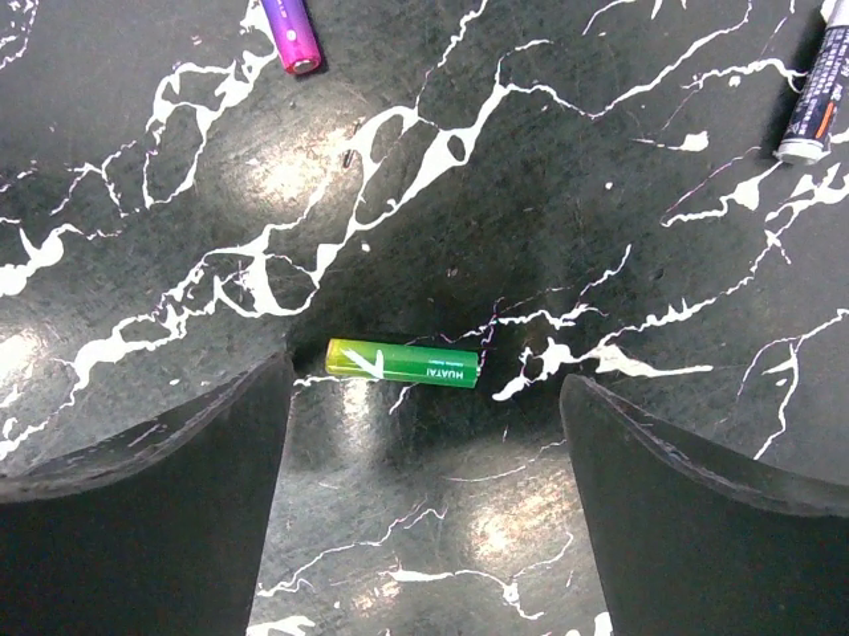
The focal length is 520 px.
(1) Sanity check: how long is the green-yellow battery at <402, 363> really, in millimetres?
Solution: It's 43mm long.
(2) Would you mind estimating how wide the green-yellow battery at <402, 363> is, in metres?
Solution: 0.010m or so.
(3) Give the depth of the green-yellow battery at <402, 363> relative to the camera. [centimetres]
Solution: About 14.5cm from the camera.
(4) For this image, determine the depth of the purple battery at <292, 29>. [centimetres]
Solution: It's roughly 13.2cm from the lens.
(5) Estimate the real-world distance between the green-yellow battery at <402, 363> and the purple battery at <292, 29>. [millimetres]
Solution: They're about 92mm apart.
